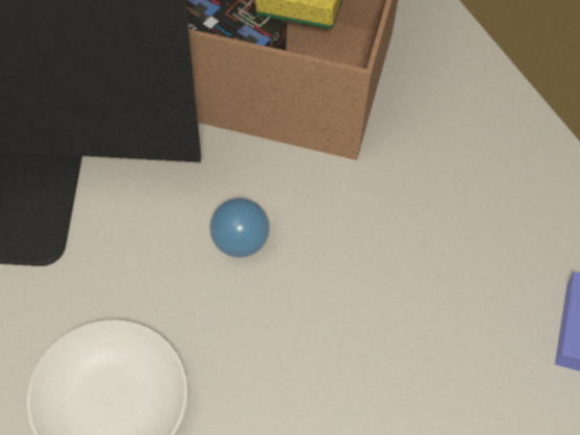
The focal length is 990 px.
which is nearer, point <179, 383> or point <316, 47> Point <179, 383>
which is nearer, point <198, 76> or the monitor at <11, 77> The monitor at <11, 77>
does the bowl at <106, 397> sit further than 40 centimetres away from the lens Yes
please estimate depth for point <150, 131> 99.3 centimetres
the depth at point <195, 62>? 109.1 centimetres
